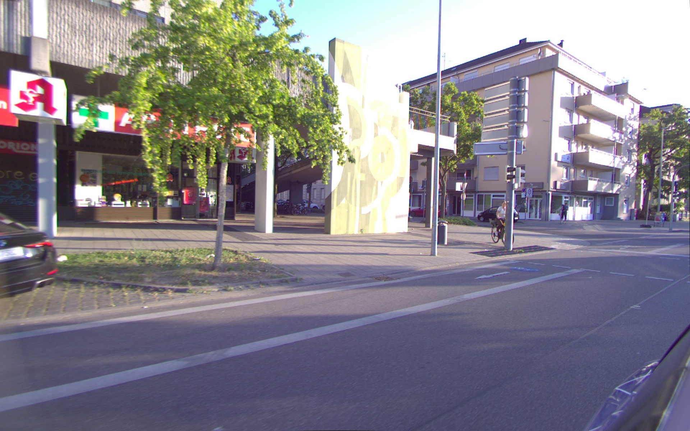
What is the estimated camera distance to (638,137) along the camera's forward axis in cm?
4325

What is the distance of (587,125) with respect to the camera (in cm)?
3546

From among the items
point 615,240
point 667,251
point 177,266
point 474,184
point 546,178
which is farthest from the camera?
point 474,184

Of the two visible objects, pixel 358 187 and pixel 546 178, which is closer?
pixel 358 187

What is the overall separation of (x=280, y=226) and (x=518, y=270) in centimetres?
1084

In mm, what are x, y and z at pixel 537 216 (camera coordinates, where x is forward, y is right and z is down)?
(36562, 20204, 481)

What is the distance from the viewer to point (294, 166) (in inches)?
1136

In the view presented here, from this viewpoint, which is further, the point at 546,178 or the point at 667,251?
the point at 546,178

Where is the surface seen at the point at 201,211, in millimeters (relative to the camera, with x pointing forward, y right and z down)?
(20002, -7801, 7)

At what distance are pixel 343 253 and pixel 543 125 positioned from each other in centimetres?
3227

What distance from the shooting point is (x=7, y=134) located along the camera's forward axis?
14365mm

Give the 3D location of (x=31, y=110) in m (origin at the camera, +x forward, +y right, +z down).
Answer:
(9.09, -7.89, -2.47)

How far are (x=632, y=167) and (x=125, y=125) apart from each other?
5155cm

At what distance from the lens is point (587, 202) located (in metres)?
40.1

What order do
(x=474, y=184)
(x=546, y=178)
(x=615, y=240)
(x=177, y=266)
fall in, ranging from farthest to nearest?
(x=474, y=184)
(x=546, y=178)
(x=615, y=240)
(x=177, y=266)

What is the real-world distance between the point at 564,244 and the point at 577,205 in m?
27.2

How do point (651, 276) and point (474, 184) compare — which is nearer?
point (651, 276)

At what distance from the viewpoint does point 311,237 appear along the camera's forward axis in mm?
13651

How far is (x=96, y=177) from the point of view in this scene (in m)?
16.9

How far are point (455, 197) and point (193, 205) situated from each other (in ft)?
107

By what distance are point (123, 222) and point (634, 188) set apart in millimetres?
52855

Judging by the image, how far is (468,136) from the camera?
22.3 metres

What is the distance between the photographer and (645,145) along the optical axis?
45.5m
